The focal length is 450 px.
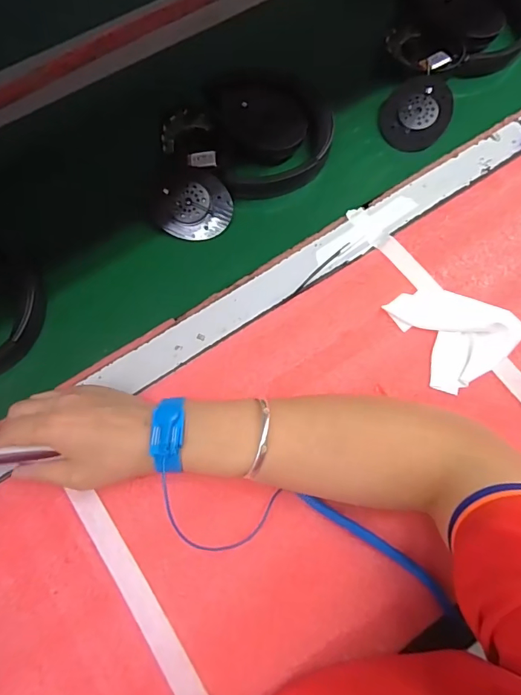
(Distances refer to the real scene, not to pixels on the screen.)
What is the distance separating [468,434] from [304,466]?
111 millimetres

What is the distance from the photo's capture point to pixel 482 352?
1.333 feet

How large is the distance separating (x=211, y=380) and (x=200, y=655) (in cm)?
20.5

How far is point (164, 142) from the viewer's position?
1.518ft

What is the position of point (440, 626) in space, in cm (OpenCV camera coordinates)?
(12.8, 20.0, 33.7)

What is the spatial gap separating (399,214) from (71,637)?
46.4cm

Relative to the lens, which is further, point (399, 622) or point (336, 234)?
point (336, 234)

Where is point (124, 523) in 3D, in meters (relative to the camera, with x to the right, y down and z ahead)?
(-0.107, 0.138, 0.349)

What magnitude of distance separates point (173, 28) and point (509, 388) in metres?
0.53

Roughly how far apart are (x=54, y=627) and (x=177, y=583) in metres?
0.10

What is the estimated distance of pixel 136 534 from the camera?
34.8 centimetres

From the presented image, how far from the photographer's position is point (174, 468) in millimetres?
323

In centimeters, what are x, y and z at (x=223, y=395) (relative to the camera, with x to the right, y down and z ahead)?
(-3.2, 4.1, 39.1)

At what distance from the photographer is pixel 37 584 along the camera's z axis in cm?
33.3

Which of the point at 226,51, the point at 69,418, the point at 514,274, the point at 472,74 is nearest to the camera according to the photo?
the point at 69,418

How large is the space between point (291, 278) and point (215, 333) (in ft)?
0.30

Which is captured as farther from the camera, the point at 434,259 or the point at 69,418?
the point at 434,259

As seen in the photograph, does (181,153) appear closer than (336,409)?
No

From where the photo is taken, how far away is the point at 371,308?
0.42 meters

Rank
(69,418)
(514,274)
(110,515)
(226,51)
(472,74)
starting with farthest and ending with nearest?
(226,51), (472,74), (514,274), (110,515), (69,418)

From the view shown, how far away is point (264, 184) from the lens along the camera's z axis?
459 mm

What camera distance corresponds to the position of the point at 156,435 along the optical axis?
0.32 meters

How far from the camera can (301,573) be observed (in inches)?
13.59
